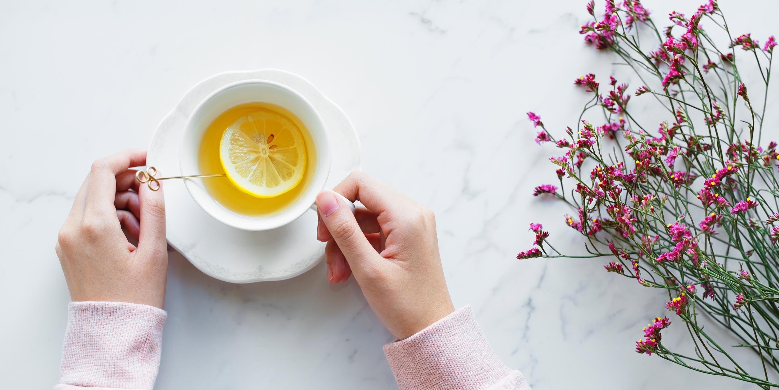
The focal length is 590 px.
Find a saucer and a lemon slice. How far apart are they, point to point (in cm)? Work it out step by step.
Saucer: pixel (237, 243), depth ≈ 39.5 cm
Lemon slice: pixel (263, 153), depth ≈ 39.7 cm
Gap in the image plane ≈ 6.2 cm
Depth gap = 39.7 − 39.5 = 0.2 cm
Straight-line distance = √(gap in the image plane² + depth gap²) = √(6.2² + 0.2²) = 6.2 cm
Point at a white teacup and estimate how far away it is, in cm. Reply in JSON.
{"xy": [241, 98], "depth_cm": 37.9}
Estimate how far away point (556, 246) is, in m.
0.438
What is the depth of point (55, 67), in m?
0.433
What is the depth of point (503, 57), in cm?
44.6
